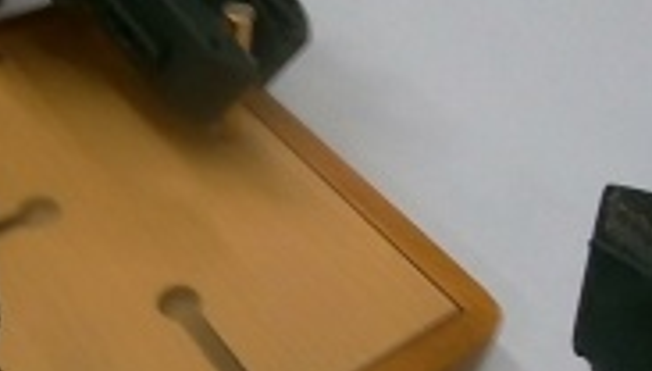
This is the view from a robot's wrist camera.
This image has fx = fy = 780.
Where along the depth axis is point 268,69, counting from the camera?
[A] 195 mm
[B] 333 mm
[A] 195 mm
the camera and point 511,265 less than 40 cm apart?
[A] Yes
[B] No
[A] Yes
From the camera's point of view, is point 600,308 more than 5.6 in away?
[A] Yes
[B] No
[B] No
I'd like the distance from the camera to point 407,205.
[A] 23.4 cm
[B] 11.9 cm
[A] 23.4 cm
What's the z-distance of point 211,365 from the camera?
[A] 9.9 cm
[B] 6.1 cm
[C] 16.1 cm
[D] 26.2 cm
[C] 16.1 cm
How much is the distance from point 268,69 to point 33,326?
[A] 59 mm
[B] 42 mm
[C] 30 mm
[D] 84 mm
[D] 84 mm
